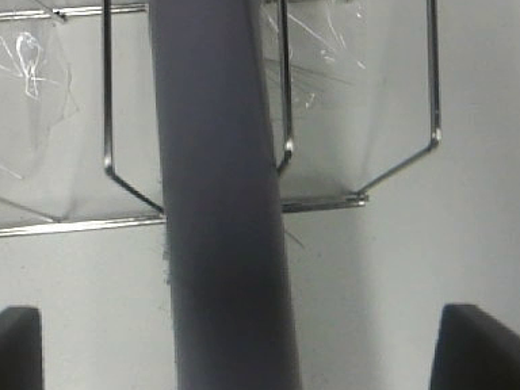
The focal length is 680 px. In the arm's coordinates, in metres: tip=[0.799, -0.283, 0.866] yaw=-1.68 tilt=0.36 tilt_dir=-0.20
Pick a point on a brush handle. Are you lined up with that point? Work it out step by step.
Brush handle: pixel (217, 214)
Spot straight below the gripper: (228, 312)
Offset right in the image ≈ -0.003 m
Offset up in the image ≈ 0.022 m
Image right, in the arm's axes = (cos(yaw), sin(yaw)) = (cos(-1.68), sin(-1.68)) = (-0.109, -0.994)
Image up, in the arm's axes = (-sin(yaw), cos(yaw)) = (0.994, -0.109)
Move = offset right * image right + offset up * image up = -0.003 * (-0.109, -0.994) + 0.022 * (0.994, -0.109) = (0.022, 0.001) m
New position = tip + move = (0.799, -0.283) + (0.022, 0.001) = (0.821, -0.282) m
Length of the move = sqrt(0.022^2 + 0.001^2) = 0.022 m
Lined up (within 0.02 m)? 0.022 >= 0.02, so no
